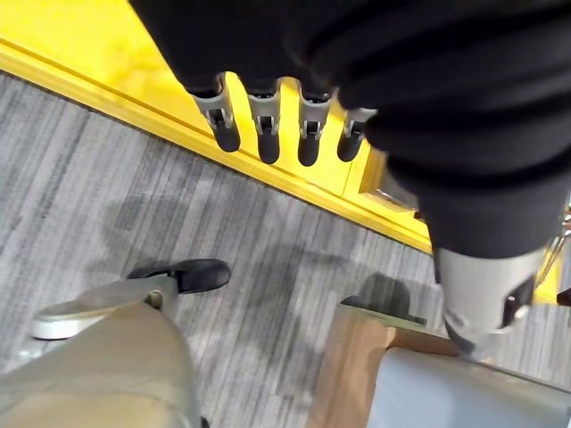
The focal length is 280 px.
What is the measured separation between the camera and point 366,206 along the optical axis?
52.3 centimetres

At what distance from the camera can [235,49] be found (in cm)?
6.7

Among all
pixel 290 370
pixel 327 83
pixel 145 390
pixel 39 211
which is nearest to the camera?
pixel 327 83

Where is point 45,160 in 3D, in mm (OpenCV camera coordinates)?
(-451, -128, 511)

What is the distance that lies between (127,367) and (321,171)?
1.306 feet

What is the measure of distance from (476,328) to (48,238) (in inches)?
26.02

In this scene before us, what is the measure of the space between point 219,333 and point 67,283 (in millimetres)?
306

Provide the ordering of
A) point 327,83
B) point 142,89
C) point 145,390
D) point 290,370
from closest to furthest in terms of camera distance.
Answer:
point 327,83, point 145,390, point 142,89, point 290,370

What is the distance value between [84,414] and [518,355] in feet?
4.253

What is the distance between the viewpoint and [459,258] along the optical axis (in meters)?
0.062

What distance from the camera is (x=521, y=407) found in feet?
1.105

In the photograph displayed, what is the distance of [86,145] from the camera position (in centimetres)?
53.4

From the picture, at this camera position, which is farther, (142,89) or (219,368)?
(219,368)

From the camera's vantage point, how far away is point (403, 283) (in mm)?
802

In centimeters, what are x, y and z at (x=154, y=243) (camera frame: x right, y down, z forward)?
(-28.1, 2.9, 57.3)

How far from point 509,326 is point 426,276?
851mm

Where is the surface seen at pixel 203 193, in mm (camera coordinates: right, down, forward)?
(-192, -79, 610)

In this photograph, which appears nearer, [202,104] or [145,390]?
[202,104]

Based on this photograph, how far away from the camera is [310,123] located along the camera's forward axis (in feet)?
0.498

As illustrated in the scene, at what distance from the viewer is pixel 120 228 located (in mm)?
553

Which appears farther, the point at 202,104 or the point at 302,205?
the point at 302,205

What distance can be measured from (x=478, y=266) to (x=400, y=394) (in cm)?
56.3

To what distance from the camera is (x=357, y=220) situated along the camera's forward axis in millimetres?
554
